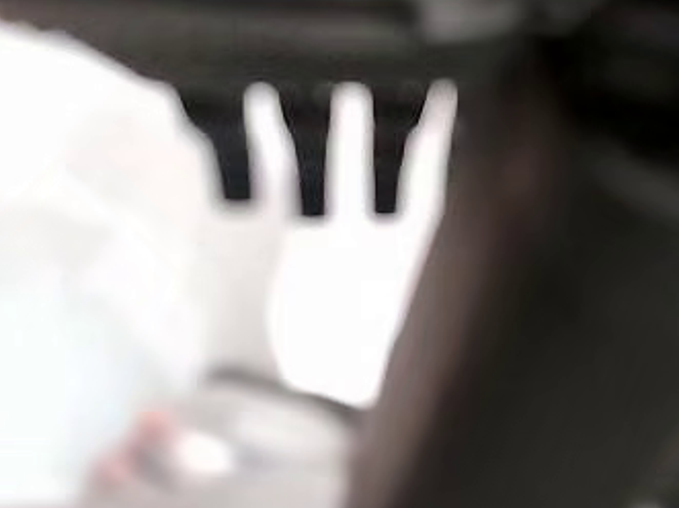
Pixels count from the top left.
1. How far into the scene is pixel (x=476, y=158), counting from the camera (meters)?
Estimated at 0.065 meters.
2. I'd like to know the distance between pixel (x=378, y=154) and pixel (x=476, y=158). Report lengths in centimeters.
~10.9 centimeters
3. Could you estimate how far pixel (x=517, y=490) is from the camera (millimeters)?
About 71 millimeters from the camera.
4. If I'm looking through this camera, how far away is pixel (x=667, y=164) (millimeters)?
Somewhere near 54 millimeters.
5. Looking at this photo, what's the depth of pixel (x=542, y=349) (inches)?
2.3 inches.
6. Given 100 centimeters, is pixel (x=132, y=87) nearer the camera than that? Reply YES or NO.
YES.
